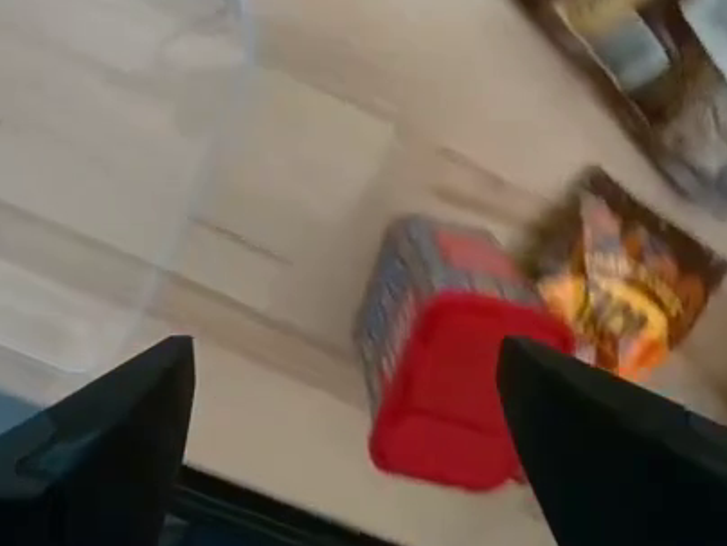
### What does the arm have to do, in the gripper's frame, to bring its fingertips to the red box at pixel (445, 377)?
1.3in right, then 1.6in down, then 2.2in forward.

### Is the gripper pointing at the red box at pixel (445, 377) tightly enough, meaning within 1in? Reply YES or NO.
NO.

